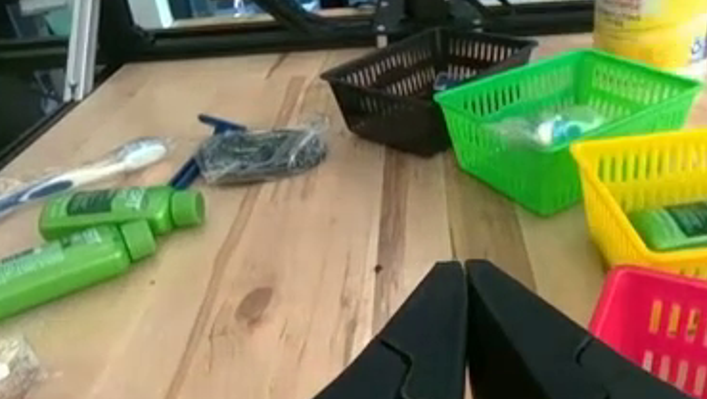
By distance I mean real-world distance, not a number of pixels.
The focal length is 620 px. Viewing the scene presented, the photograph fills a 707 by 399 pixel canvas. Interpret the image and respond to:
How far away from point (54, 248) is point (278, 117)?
0.811ft

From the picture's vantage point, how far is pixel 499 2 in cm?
78.0

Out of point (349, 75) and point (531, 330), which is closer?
point (531, 330)

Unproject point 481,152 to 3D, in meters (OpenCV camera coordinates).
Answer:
(0.087, -0.032, 0.412)

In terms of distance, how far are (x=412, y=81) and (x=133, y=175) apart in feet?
0.837

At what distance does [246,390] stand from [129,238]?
141 millimetres

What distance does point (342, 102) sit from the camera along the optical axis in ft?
1.658

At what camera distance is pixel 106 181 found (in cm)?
49.4

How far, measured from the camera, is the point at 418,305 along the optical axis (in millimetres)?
84

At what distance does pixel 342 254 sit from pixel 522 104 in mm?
195

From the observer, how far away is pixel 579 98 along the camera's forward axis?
491 mm

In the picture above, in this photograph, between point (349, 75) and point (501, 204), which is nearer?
point (501, 204)

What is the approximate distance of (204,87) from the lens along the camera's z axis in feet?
2.195

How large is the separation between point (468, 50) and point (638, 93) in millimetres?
180

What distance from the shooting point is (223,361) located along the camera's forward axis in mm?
318

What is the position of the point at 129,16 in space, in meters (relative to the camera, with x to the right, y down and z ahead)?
(-0.263, -0.217, 0.750)

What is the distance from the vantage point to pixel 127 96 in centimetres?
66.2

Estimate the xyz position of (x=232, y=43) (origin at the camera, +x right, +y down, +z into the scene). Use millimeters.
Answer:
(-143, -188, 755)

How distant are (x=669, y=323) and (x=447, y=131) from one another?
250mm

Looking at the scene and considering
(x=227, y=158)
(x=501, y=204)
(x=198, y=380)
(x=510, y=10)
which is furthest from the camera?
(x=510, y=10)

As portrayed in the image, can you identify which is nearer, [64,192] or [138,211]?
[138,211]

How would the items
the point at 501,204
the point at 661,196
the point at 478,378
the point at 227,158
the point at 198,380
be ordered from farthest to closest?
the point at 227,158 > the point at 501,204 > the point at 661,196 > the point at 198,380 > the point at 478,378

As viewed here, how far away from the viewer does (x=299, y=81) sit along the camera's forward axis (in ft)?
2.136
